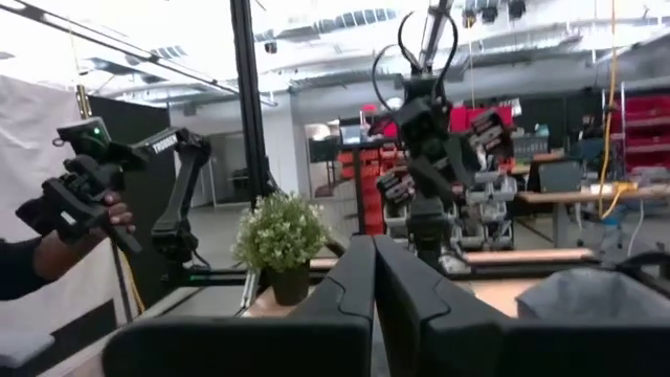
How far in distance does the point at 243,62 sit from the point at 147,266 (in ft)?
8.241

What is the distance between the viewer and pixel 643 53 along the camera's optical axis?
12.953 ft

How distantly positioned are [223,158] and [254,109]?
4.346 metres

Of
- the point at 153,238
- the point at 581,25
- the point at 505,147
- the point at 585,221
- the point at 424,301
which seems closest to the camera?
the point at 424,301

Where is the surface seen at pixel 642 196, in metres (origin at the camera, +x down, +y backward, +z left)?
(0.033, -1.900, -1.739)

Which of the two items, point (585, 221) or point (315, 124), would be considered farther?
point (315, 124)

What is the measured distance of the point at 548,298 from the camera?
49.2 cm

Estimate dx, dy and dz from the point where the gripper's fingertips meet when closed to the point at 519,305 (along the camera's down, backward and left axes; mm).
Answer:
(156, -399, -267)

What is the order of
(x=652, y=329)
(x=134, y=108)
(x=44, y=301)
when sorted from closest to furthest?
(x=652, y=329) → (x=44, y=301) → (x=134, y=108)

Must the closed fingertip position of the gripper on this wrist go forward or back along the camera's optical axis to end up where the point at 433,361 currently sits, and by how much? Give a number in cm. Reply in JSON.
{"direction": "back", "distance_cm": 5.5}

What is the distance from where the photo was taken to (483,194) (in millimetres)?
2103

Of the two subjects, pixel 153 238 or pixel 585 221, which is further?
pixel 585 221

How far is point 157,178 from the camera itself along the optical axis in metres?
2.887

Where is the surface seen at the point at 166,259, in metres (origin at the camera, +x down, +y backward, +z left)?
(0.167, -0.816, 0.413)

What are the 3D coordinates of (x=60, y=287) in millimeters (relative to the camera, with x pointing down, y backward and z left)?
(591, -2033, 1685)

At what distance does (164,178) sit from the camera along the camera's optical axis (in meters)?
2.971

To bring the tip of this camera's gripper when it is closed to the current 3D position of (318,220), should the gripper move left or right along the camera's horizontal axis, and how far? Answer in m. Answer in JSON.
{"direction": "left", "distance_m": 0.044}

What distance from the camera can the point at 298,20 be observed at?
3.650 m

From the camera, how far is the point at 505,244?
2.139 metres

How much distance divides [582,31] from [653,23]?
678mm

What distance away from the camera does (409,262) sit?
82mm

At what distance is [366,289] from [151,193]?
3.129 meters

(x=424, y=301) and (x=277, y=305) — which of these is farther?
(x=277, y=305)

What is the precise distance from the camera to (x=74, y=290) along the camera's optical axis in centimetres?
211.3

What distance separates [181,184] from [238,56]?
335 mm

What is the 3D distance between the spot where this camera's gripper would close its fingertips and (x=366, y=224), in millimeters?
2623

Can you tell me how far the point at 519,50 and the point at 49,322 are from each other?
5282mm
